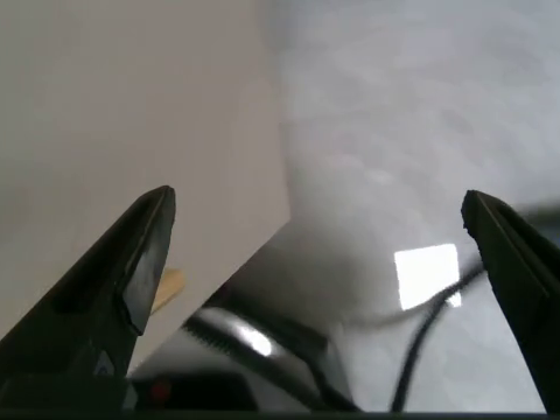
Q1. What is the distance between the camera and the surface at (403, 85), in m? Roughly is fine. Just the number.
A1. 0.64

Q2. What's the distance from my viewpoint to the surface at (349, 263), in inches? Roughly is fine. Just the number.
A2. 27

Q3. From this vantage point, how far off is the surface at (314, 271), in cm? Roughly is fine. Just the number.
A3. 70

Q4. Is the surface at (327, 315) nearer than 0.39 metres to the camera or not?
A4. nope

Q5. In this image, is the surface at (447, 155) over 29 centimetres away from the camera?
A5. yep

